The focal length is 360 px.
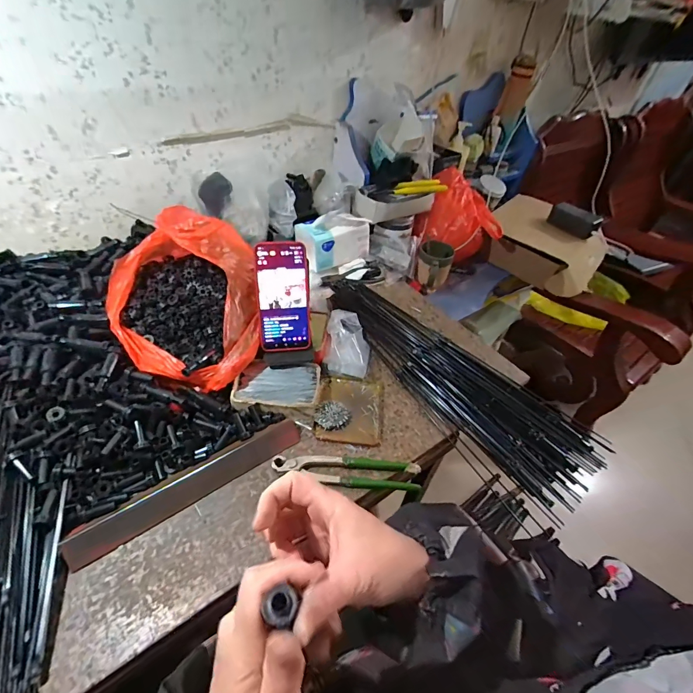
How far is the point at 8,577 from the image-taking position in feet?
1.173

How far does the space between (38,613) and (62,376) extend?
263 mm

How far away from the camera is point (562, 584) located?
288 millimetres

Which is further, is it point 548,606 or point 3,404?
point 3,404

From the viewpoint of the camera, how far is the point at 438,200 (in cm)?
91.1

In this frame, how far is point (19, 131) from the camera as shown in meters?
0.548

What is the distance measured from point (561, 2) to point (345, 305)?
3.351ft

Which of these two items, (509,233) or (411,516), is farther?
(509,233)

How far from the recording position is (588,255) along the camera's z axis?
1.055 m

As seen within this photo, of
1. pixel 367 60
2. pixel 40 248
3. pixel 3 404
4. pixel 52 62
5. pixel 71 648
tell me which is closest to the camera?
pixel 71 648

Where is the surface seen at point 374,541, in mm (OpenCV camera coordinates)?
(19, 131, 241)

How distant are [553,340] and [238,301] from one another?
1278mm

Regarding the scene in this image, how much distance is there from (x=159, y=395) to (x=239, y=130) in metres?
0.556

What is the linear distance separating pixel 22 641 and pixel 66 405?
240mm

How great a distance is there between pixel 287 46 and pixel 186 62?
0.198 m

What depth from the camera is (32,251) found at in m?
0.652

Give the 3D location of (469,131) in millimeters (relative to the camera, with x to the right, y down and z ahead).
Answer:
(400, -701, 1164)

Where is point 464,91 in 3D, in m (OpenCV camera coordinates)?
(0.341, -0.735, 1.031)

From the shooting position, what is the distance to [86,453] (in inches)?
17.41

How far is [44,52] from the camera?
0.513 metres

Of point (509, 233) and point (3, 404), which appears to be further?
point (509, 233)

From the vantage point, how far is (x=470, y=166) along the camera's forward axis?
112.7 centimetres

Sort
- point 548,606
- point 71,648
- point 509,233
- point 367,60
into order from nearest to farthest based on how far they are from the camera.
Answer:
1. point 548,606
2. point 71,648
3. point 367,60
4. point 509,233
